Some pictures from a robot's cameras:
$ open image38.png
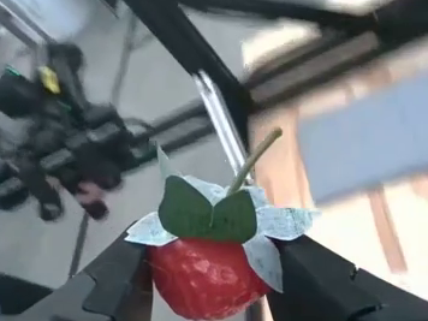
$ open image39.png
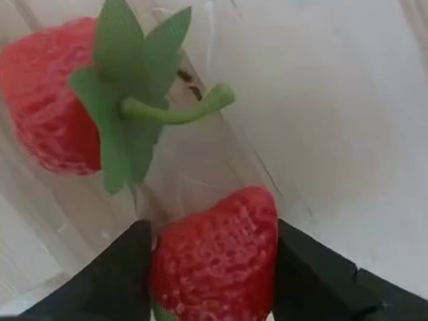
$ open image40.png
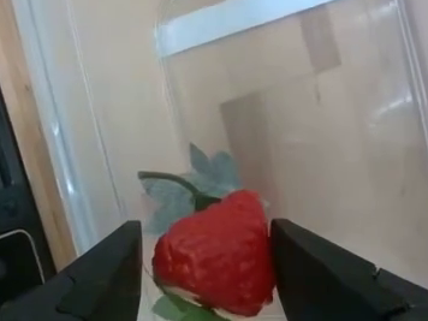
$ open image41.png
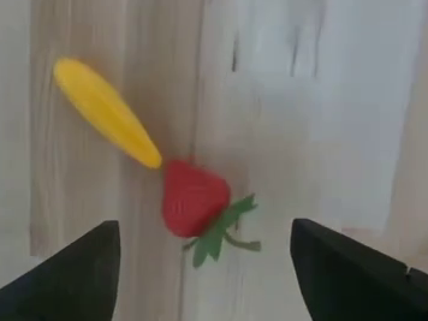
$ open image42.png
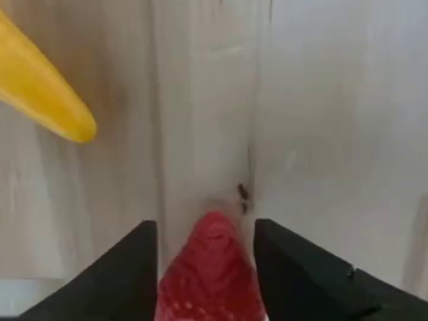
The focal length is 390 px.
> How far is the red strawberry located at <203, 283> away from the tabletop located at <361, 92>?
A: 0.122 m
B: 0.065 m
B
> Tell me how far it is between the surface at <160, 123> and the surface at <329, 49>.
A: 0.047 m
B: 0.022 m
A
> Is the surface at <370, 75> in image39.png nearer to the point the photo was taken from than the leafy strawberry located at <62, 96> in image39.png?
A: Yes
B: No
B
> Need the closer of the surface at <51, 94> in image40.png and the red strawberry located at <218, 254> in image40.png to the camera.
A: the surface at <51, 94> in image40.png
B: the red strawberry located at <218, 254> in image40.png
B
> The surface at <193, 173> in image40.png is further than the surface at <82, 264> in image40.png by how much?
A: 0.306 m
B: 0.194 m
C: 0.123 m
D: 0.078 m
D
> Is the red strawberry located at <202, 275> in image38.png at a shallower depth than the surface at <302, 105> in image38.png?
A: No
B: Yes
B
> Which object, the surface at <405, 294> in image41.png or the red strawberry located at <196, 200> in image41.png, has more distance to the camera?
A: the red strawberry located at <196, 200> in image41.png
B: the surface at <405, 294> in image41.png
A
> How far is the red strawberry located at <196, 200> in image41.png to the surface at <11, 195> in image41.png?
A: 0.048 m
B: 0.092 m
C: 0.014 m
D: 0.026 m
B
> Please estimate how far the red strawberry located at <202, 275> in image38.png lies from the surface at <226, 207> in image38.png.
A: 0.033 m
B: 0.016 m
B
